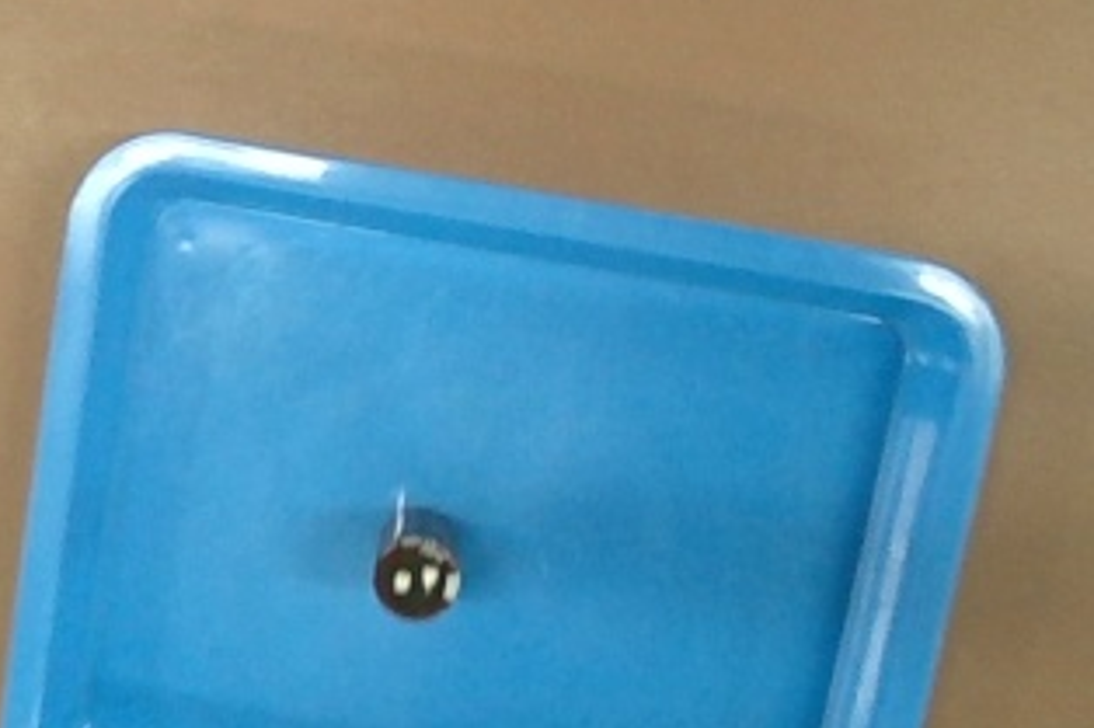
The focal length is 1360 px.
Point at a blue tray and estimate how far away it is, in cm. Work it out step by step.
Pixel: (698, 440)
Edge pixels: (37, 469), (940, 624)
Size in pixels = √((940 - 37)² + (624 - 469)²) = 916 px
Actual size ≈ 33.3 cm
Distance = focal length · actual size / size in pixels = 1360 · 33.3 / 916 = 49.4 cm
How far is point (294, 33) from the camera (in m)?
0.495
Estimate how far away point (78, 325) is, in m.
0.483
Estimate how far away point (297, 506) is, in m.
0.517
